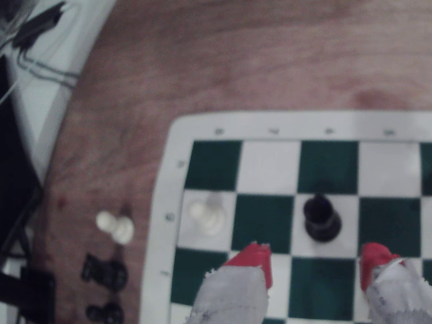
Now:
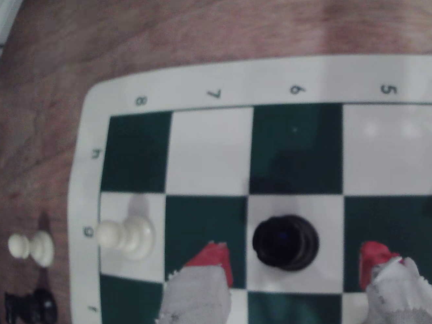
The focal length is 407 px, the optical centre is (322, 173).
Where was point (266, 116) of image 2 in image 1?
[309, 147]
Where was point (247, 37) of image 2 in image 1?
[297, 96]
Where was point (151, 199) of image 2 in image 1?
[225, 195]
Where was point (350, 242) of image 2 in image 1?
[362, 226]
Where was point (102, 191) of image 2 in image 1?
[185, 189]
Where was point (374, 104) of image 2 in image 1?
[379, 142]
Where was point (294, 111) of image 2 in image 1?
[328, 144]
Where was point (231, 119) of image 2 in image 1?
[285, 147]
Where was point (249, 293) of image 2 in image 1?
[293, 257]
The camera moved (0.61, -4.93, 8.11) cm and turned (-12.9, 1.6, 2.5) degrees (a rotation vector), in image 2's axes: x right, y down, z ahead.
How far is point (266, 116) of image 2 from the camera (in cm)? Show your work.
Same point in image 1: (309, 147)
Lens distortion: small
With the camera's turn undone = (309, 147) rotated by (12.9, -1.6, -2.5) degrees = (294, 53)
Parallax in y = 53 - 116 = -63 px
Pixels from centre = 53 - 173 = -120 px
Depth = (focal length × move down - pixels from centre × move ahead) / parallax = (407 × (-4.93) - (-120) × 8.11) / (-63) = (-2006.51 - (-973.2)) / (-63) = -1033.31 / (-63) = 16.4 cm
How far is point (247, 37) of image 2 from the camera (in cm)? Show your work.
Same point in image 1: (297, 96)
Lens distortion: too large to triangulate
Estimated depth ≈ 17.3 cm
